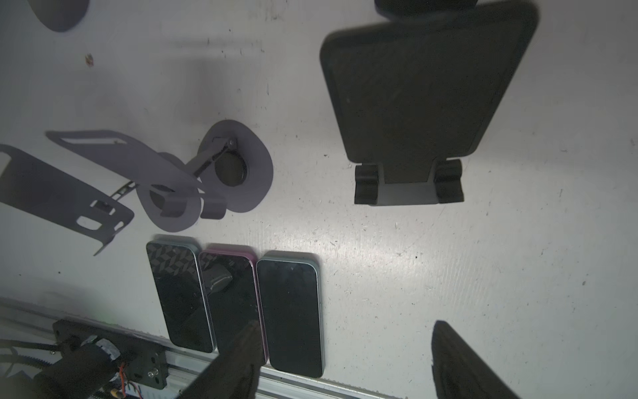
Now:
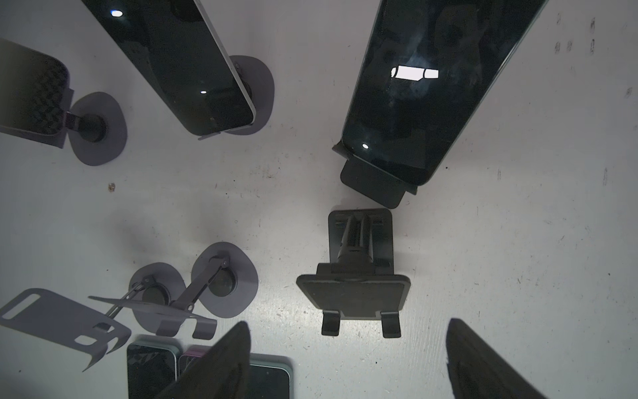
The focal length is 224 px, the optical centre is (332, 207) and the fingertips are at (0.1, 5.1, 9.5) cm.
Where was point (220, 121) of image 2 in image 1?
out of view
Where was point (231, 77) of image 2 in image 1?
out of view
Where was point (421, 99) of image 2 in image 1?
out of view
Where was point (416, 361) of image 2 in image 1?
[466, 255]
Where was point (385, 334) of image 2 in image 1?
[441, 199]
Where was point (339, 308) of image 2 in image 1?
[378, 160]
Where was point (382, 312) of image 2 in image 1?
[440, 162]
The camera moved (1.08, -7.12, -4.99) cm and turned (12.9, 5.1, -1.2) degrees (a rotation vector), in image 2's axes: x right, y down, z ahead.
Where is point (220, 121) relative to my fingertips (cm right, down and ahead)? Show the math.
Same point in image 1: out of view, so can't triangulate
Depth by eye ≈ 21.4 cm
Right of the camera ≈ -10.8 cm
Down from the camera ≈ -7.7 cm
From the fingertips = (right, down, depth) − fingertips = (-10.8, -7.7, 21.4) − (0.1, 5.1, 9.5) = (-10.9, -12.8, 11.9) cm
Between the fingers? no
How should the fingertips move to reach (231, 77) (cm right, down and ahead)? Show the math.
Same point in image 1: out of view, so can't triangulate
Depth by eye ≈ 18.8 cm
Right of the camera ≈ -8.6 cm
Down from the camera ≈ -10.2 cm
From the fingertips = (right, down, depth) − fingertips = (-8.6, -10.2, 18.8) − (0.1, 5.1, 9.5) = (-8.7, -15.3, 9.3) cm
Between the fingers? no
